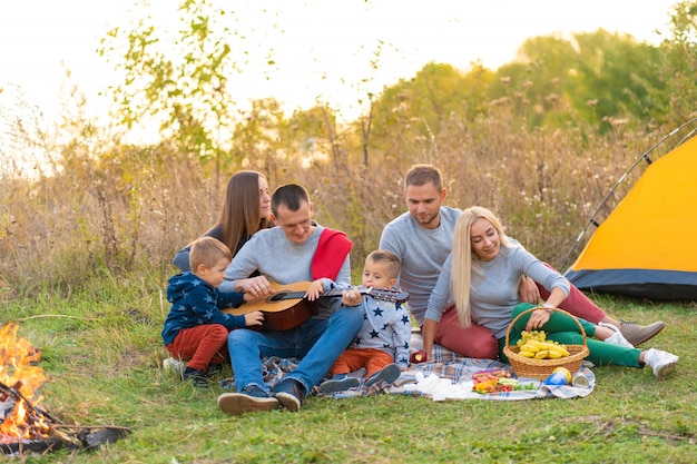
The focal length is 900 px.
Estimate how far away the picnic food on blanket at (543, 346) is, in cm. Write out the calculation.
Endpoints: (515, 345), (567, 349)
Real span ≈ 29.1 cm
Apparent span = sqrt((567 - 515)^2 + (349 - 345)^2) = 52 px
Depth = focal length * real span / apparent span = 900 * 29.1 / 52 = 503.7 cm
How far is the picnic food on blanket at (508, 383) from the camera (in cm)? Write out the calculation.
Endpoints: (472, 390), (533, 384)
Real span ≈ 32.8 cm
Apparent span = sqrt((533 - 472)^2 + (390 - 384)^2) = 61 px
Depth = focal length * real span / apparent span = 900 * 32.8 / 61 = 483.9 cm
